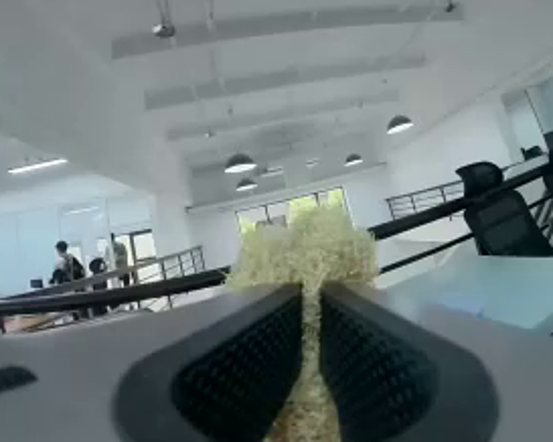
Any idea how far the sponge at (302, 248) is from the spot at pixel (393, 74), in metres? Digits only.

6.60

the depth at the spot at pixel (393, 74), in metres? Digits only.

5.46

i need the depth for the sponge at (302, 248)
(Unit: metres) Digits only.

0.12

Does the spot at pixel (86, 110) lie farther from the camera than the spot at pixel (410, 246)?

no

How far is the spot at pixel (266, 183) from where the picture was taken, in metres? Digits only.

7.84

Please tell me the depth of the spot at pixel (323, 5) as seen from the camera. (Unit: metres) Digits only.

3.29

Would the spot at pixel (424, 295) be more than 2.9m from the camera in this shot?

no

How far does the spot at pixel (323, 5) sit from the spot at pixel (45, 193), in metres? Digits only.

6.03

